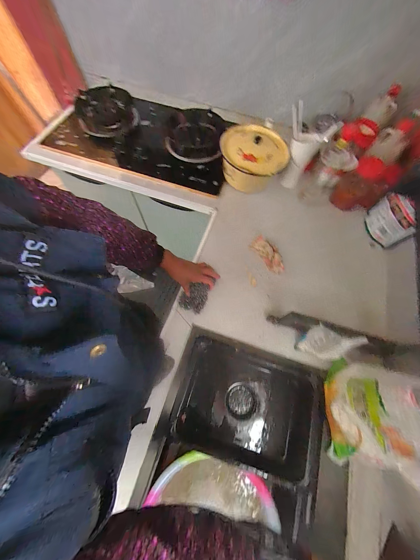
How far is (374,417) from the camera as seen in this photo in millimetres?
386

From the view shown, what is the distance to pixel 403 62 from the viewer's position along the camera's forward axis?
688mm

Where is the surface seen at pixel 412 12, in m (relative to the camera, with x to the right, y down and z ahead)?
(0.581, -0.767, 0.578)

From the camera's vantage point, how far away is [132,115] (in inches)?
33.52

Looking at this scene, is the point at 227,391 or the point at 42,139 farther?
the point at 42,139

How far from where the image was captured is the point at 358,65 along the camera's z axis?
702 millimetres

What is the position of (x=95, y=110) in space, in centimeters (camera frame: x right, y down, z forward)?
(-45.2, -66.9, 79.6)

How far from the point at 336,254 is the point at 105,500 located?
74.5 cm

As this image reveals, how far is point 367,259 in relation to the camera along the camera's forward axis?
63.2cm

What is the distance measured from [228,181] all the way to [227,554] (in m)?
0.812

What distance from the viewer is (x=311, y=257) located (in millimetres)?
665

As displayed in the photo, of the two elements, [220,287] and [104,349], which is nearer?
[104,349]

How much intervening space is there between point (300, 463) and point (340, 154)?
0.900 metres

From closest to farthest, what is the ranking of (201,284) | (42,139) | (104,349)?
1. (104,349)
2. (201,284)
3. (42,139)

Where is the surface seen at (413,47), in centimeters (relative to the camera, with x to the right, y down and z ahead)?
(65.5, -74.9, 65.0)

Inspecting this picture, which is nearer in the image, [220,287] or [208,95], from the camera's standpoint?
[220,287]

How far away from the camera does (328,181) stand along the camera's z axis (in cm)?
68.0

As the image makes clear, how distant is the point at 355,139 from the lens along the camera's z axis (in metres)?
0.628

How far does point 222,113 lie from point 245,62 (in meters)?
0.239

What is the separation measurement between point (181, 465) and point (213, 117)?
1159 mm

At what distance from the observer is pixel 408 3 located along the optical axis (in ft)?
1.827

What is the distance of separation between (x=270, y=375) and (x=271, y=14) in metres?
0.998

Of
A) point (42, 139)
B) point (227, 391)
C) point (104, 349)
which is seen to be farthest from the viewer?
point (42, 139)
